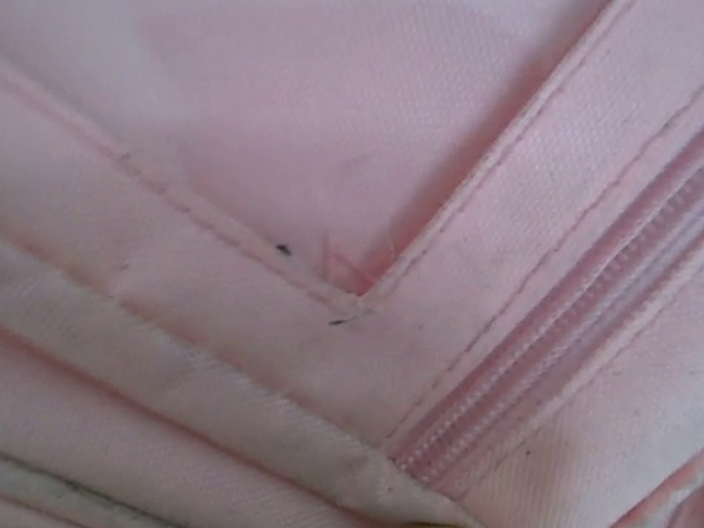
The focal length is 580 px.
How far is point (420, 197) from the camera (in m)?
0.082
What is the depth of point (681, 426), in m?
0.086
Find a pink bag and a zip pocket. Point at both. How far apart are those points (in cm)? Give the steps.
Pink bag: pixel (218, 286), depth ≈ 7.8 cm
Zip pocket: pixel (678, 212), depth ≈ 8.1 cm
Difference across the image ≈ 6.5 cm
Depth difference = 8.1 - 7.8 = 0.3 cm
Total distance = √(difference across the image² + depth difference²) = √(6.5² + 0.3²) = 6.5 cm
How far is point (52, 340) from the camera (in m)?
0.069
